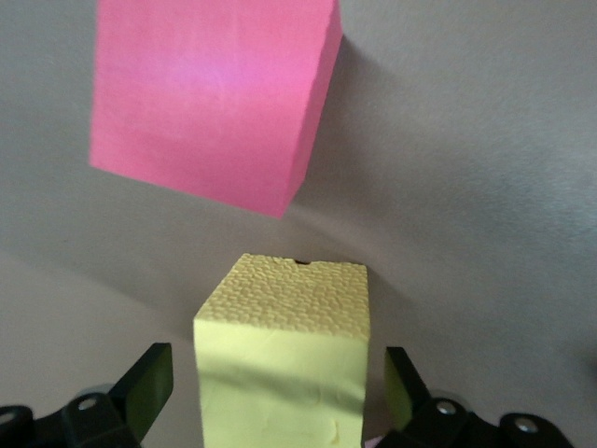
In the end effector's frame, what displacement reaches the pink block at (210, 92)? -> left 13 mm, up 103 mm and back 63 mm
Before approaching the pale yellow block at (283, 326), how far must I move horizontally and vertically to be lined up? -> right 4 mm and up 34 mm
